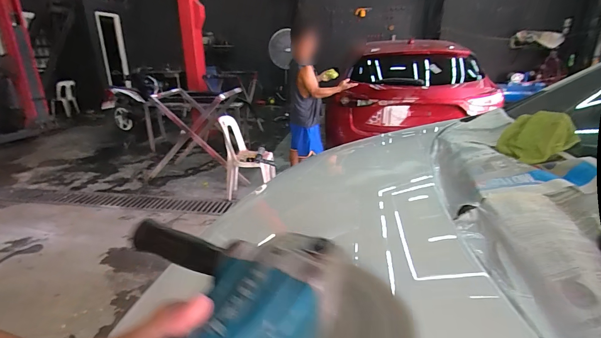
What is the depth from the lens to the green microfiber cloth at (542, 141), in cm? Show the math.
Edge pixels: (499, 152), (568, 114)
Actual span across the line of sight ≈ 15.6 cm
Apparent span = √((568 − 499)² + (152 − 114)²) = 79 px
Focal length ≈ 330 px
Distance = focal length × actual span ÷ apparent span = 330 × 15.6 ÷ 79 = 65.2 cm
